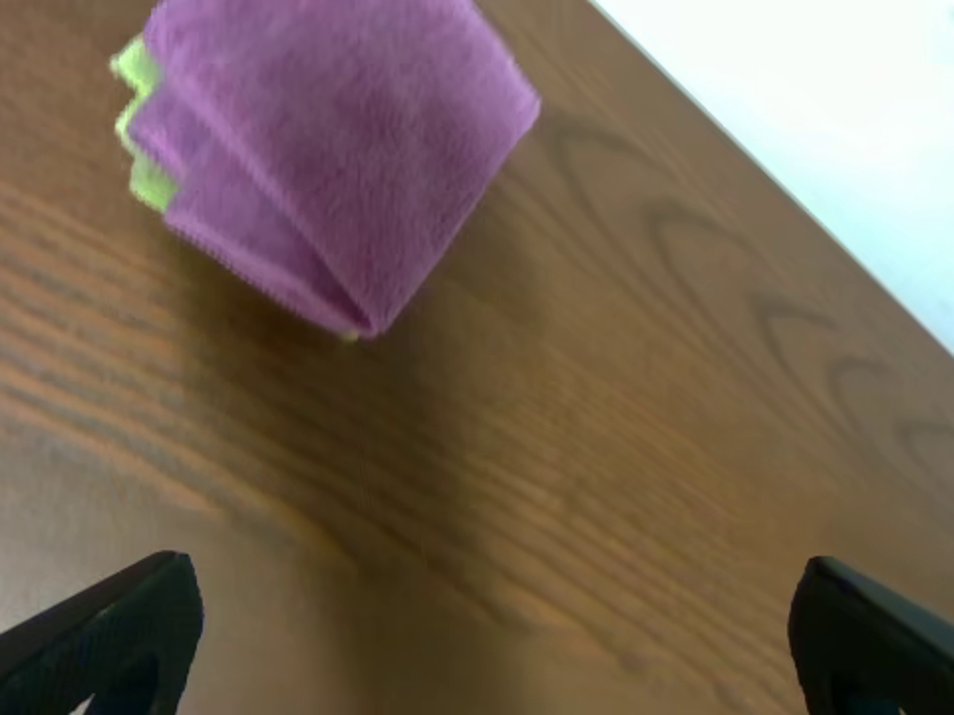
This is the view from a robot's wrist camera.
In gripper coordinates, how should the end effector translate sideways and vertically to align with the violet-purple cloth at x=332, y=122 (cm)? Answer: left by 5.3 cm / up by 4.9 cm
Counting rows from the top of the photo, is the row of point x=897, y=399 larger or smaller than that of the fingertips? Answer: smaller
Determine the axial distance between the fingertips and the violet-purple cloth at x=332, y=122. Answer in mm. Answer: roughly 159 mm
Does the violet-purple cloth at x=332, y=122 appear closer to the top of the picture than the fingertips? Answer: yes
